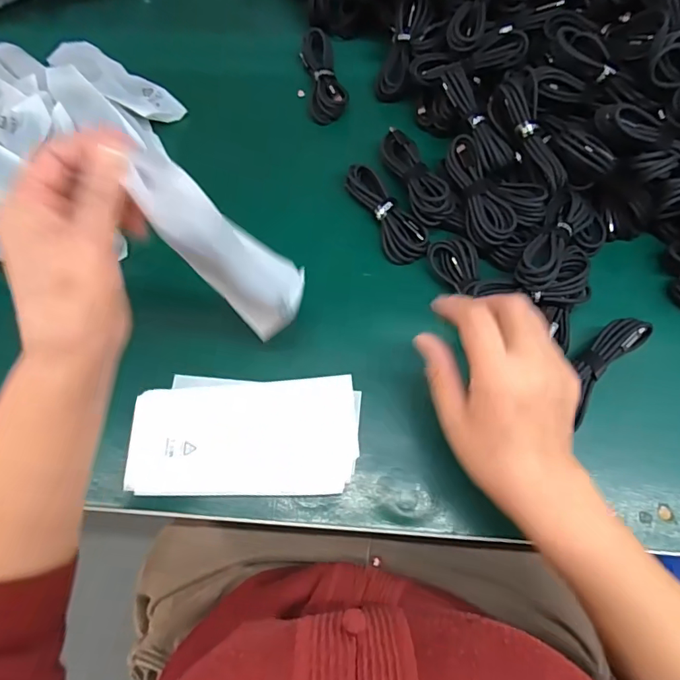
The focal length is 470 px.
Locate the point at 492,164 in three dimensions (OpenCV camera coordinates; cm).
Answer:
(13.8, -16.0, 43.1)

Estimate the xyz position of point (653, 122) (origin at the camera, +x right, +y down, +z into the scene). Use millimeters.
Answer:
(258, -179, 390)

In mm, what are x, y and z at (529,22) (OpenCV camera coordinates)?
(183, -306, 458)

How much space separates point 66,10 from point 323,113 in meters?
0.38

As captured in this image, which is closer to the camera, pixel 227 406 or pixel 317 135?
pixel 227 406

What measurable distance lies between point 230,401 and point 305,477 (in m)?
0.09

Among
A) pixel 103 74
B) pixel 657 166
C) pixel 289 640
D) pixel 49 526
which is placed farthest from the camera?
pixel 103 74

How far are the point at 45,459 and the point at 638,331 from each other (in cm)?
42.4

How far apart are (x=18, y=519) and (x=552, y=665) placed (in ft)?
0.89

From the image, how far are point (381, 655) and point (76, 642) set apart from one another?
49.0cm

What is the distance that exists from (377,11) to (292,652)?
1.971 ft

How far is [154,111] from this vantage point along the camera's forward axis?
1.571 feet

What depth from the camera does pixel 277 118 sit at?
512mm

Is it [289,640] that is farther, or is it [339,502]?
[339,502]

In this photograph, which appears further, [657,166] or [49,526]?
[657,166]

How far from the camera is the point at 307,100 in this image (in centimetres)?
51.5

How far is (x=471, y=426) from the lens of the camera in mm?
281

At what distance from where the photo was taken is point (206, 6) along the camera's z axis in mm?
596

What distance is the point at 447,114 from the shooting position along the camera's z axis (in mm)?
465

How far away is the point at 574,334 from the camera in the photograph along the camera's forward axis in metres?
0.45

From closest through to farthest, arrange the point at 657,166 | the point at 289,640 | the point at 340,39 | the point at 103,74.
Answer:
the point at 289,640, the point at 657,166, the point at 103,74, the point at 340,39

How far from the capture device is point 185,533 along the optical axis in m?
0.49

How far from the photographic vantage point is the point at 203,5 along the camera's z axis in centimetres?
59.6
